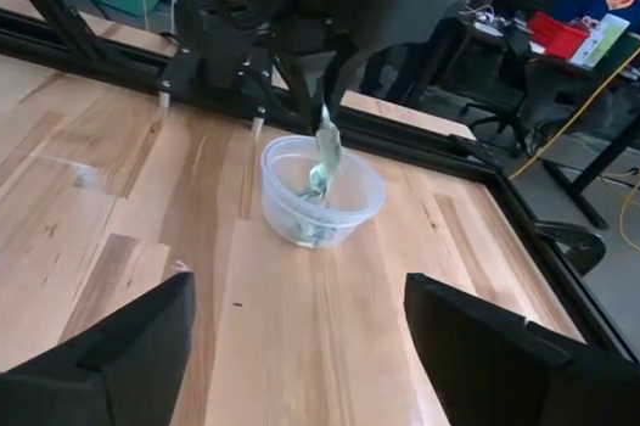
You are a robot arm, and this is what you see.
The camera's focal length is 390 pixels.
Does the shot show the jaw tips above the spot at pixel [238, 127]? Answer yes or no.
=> no
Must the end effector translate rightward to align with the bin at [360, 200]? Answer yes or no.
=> yes
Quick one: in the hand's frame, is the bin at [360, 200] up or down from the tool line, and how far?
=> 0.046 metres down
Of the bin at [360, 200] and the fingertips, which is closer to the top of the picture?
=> the bin at [360, 200]
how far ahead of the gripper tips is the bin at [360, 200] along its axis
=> 0.224 metres
